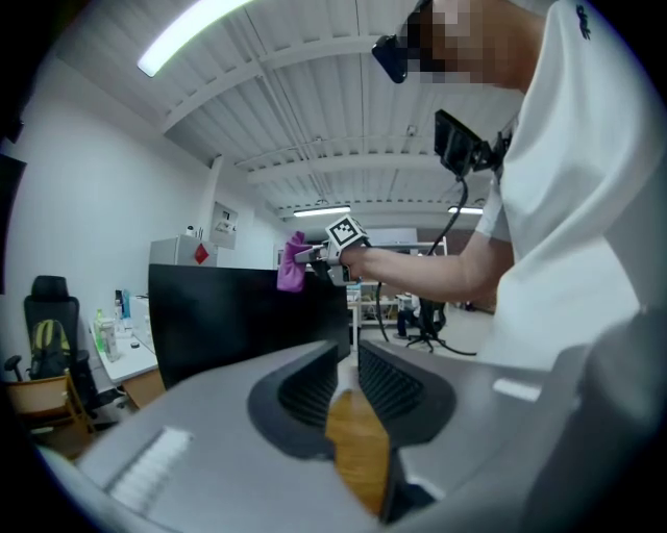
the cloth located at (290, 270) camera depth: 1.3ft
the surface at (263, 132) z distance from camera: 4.8ft
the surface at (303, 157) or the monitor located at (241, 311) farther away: the surface at (303, 157)
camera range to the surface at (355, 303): 7.4ft
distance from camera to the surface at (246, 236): 7.5ft
